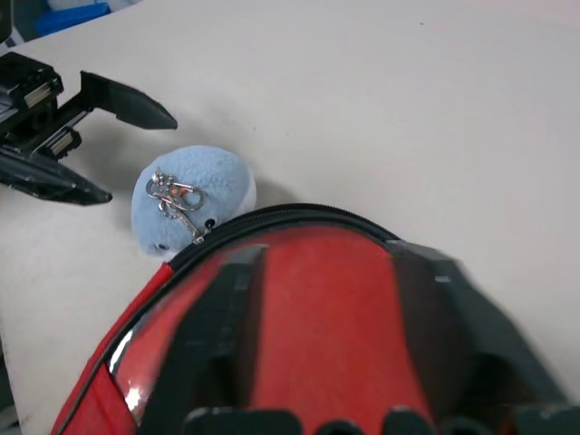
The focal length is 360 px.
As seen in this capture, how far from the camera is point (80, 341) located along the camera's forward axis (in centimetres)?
20.8

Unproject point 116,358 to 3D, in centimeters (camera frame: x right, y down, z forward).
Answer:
(-7.0, 5.9, 14.9)

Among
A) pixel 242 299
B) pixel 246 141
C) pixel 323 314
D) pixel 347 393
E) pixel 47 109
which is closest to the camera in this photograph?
pixel 242 299

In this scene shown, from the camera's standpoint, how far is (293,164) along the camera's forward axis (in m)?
0.280

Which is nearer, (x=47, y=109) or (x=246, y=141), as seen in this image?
(x=47, y=109)

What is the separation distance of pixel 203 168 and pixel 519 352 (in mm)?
173

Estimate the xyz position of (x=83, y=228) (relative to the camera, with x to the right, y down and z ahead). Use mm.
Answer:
(-147, 9, 261)

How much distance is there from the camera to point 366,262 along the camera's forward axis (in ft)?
0.571

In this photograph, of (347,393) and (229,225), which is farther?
(229,225)

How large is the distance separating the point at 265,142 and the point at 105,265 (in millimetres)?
153

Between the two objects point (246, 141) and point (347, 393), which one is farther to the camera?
point (246, 141)

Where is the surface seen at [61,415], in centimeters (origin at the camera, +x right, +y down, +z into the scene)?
(-10.1, 9.0, 16.1)

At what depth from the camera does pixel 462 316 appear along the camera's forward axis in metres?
0.067

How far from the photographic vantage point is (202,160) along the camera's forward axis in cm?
20.4

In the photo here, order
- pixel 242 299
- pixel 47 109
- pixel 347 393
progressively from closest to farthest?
1. pixel 242 299
2. pixel 347 393
3. pixel 47 109

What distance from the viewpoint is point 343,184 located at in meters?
0.261

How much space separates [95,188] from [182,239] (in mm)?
60

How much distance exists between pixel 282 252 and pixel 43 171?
0.455 ft

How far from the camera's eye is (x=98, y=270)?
0.237m

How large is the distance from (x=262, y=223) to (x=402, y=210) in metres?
0.107

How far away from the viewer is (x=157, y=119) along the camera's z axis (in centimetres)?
25.0

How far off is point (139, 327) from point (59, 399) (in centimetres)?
8.3

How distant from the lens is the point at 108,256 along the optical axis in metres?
0.244
